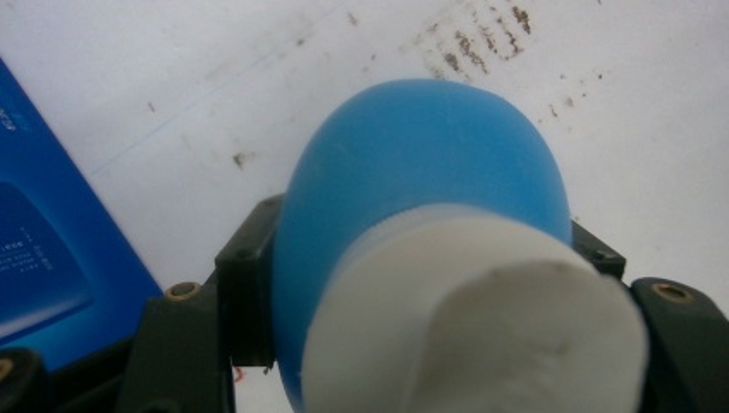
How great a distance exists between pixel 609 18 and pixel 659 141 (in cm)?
7.7

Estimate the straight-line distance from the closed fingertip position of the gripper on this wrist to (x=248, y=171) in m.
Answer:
0.14

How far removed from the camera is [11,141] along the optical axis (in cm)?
18.4

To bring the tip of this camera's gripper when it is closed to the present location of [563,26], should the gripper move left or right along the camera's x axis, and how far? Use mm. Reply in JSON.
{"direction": "right", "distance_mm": 102}

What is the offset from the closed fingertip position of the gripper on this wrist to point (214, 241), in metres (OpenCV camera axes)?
(-0.101, 0.014, 0.112)

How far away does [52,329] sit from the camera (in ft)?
0.50

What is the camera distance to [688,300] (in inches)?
3.07

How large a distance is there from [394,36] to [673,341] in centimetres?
19.0

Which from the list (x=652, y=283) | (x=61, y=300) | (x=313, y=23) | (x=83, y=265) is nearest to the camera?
(x=652, y=283)

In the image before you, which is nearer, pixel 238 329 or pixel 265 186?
pixel 238 329

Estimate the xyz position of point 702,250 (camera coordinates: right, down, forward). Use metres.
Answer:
(0.206, 0.027, 0.226)

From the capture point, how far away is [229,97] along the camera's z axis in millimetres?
213

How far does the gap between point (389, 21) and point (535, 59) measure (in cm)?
8.6

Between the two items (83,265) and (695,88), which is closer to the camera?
(83,265)

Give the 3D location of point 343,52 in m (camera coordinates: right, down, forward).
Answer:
(-0.012, -0.087, 0.210)

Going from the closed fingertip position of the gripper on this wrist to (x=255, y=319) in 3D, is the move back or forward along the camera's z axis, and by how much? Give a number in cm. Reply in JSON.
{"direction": "back", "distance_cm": 2.8}

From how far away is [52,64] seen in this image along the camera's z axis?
0.21 meters

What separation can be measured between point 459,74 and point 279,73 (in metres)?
0.10

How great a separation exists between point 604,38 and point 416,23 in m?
0.11

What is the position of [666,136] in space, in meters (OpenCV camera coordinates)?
(0.177, -0.041, 0.217)

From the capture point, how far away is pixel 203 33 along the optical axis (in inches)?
8.21

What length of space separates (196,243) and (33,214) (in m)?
0.08

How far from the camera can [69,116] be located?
214 millimetres

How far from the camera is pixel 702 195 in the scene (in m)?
0.22

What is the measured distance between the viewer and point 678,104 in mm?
214

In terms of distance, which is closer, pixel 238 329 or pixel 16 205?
pixel 238 329

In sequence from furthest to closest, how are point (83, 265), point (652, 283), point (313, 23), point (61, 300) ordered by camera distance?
point (313, 23), point (83, 265), point (61, 300), point (652, 283)
